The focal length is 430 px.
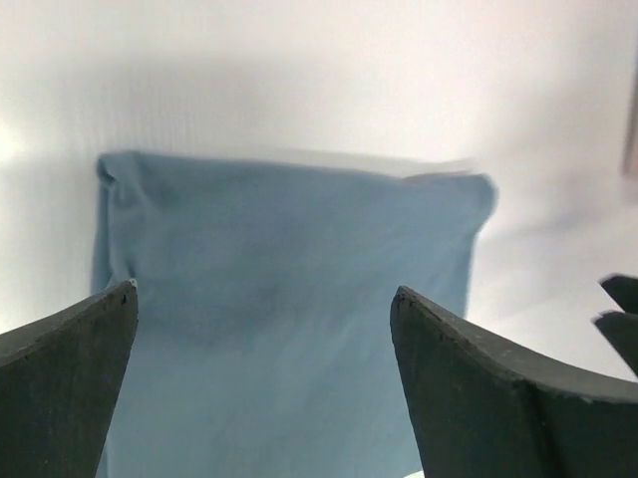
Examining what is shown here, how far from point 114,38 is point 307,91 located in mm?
114

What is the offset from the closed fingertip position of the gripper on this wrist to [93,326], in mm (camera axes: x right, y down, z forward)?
(-40, 5, -40)

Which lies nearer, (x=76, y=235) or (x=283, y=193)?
(x=76, y=235)

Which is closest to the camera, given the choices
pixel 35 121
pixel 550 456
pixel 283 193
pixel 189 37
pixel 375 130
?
pixel 550 456

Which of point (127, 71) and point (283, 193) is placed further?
point (283, 193)

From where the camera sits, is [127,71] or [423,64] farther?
[423,64]

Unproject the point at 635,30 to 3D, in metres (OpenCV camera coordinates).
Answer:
(0.315, -0.209, 0.458)

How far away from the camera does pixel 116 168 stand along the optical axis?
0.707 ft

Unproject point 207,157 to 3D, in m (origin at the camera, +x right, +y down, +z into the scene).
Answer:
(-0.064, -0.046, 0.241)

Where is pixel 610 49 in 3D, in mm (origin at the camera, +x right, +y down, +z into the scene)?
(281, -184, 441)

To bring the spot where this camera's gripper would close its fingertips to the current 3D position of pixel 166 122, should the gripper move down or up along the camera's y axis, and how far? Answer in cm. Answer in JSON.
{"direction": "up", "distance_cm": 8.1}

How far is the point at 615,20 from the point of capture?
0.44m

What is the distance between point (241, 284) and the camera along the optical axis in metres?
0.27

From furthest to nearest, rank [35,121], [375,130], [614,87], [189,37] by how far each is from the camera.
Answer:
[614,87] > [375,130] > [189,37] > [35,121]

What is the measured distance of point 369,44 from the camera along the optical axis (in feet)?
0.94

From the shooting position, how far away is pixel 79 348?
3.95 inches

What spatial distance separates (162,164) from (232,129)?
0.149 ft

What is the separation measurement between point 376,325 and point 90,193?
0.739 ft

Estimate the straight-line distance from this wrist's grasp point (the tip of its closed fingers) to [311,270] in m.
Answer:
0.15

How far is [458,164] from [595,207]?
22.7cm

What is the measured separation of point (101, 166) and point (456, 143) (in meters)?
0.26

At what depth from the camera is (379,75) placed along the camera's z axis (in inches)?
11.65

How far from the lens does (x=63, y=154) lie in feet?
0.66

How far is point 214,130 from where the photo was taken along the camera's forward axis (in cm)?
24.1

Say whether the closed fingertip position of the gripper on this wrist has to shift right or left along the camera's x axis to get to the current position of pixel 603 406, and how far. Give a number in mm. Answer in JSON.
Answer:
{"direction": "right", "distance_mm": 54}

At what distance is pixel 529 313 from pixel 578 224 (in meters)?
0.11

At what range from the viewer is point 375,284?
33.0 centimetres
